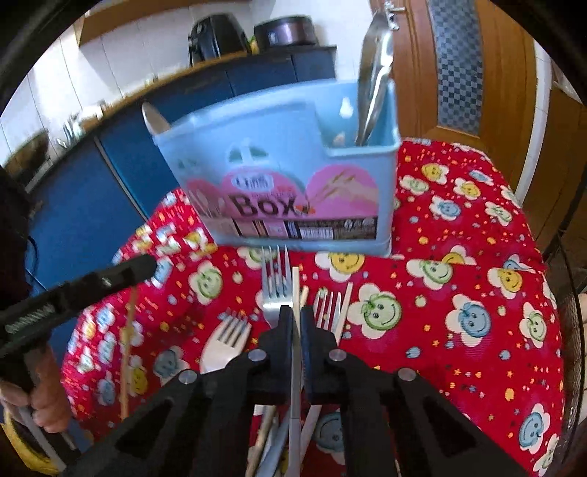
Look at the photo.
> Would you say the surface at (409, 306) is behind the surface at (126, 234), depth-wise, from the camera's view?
no
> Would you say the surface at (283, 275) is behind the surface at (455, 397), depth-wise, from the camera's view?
yes
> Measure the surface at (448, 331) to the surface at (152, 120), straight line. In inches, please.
10.9 inches
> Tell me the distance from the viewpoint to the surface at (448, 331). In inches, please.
4.8 inches
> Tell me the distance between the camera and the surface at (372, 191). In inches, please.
5.4 inches
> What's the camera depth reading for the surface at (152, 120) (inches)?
5.3 inches
